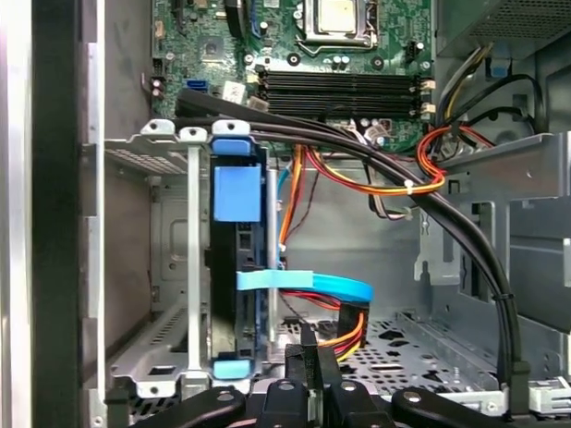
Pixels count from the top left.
From where this photo was taken, how far away is the point at 323,92?

12.6 inches

For this image, determine the depth of the point at 50,45.

6.1 inches

I'm trying to figure out if the point at 210,397 or the point at 45,313 is closer to the camera. Which?

The point at 210,397

